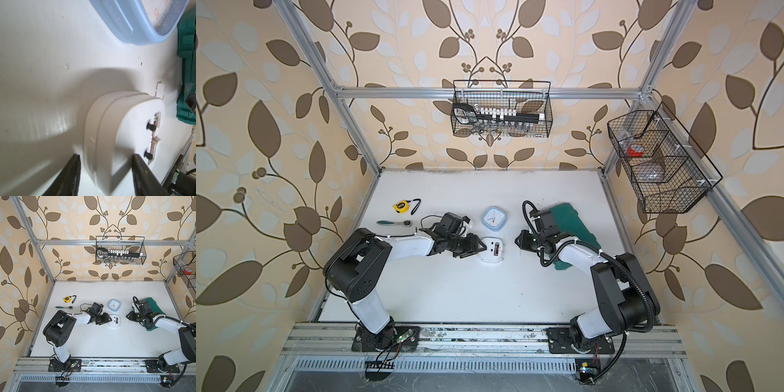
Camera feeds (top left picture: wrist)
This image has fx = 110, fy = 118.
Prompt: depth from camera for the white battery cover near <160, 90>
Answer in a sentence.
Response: The depth is 19.6 cm.

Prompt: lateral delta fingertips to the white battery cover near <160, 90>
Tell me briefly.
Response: Approximately 9.7 cm right.

